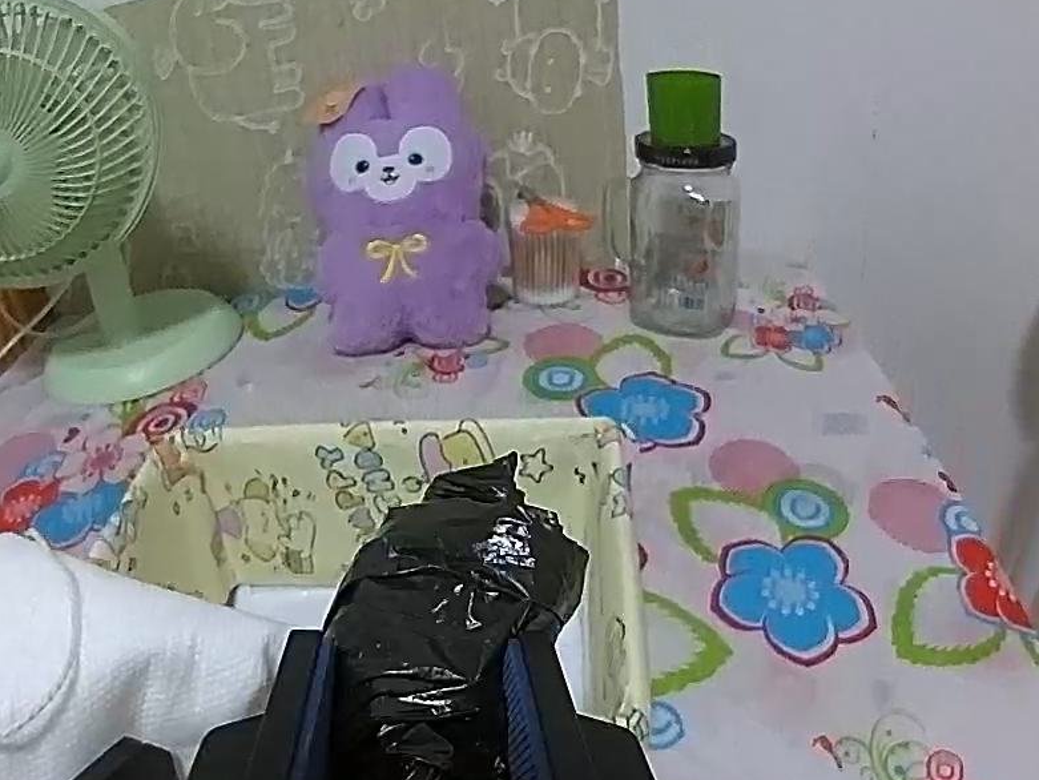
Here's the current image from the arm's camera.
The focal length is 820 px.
- true distance the green fan at pixel [5, 129] to the purple plush toy at pixel [411, 256] (centimeters): 28.9
- front-most of the green fan, the purple plush toy: green fan
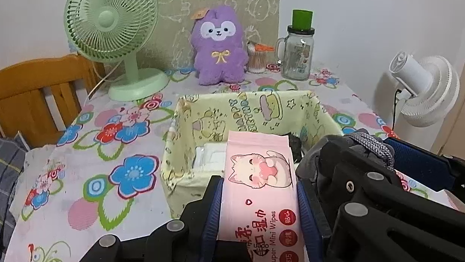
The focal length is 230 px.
- true distance the yellow cartoon-print fabric box at pixel [202, 118] to the green fan at pixel [110, 13] (centimeters): 29.0
- front-most of the purple plush toy, the yellow cartoon-print fabric box: yellow cartoon-print fabric box
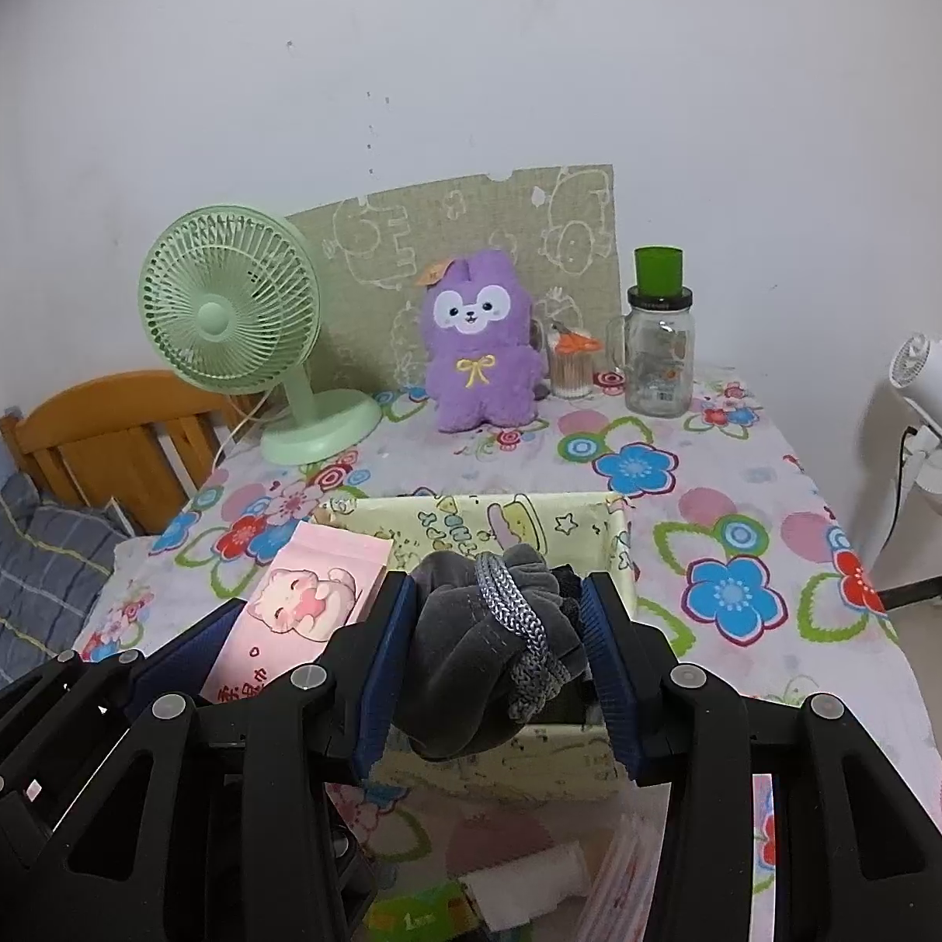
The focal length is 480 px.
- true distance the grey drawstring pouch at pixel [477, 638] to the green fan at pixel [227, 284] (centimeters): 43.6
- front-most of the green fan, the grey drawstring pouch: grey drawstring pouch
